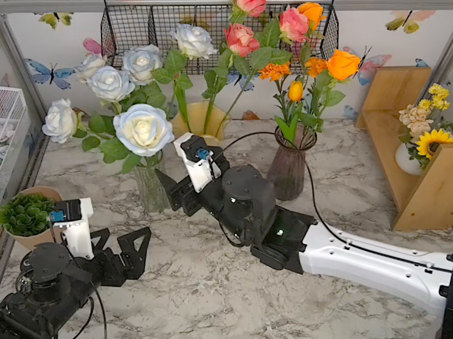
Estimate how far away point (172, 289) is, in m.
0.895
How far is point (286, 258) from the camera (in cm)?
55.3
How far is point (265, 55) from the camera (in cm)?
82.9
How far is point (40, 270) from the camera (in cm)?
46.6
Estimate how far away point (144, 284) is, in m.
0.899
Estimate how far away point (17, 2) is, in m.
0.942
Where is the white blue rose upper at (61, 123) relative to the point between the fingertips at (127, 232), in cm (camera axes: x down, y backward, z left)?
-19.2, -4.0, 12.9
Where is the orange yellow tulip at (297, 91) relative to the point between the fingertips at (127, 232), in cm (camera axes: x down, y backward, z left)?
-27.5, -18.3, -33.4
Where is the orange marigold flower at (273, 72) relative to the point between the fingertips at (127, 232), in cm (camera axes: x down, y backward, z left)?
-31.3, -17.0, -28.1
